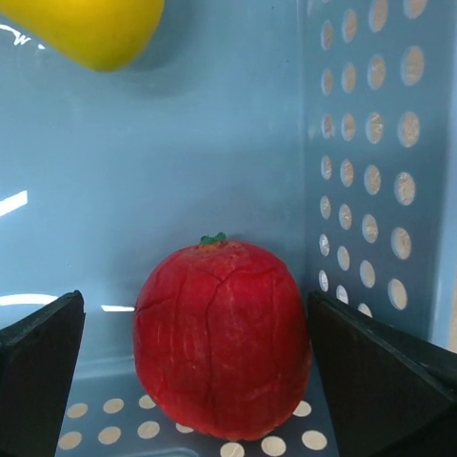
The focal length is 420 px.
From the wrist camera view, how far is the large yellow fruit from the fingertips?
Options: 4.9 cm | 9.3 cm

9.3 cm

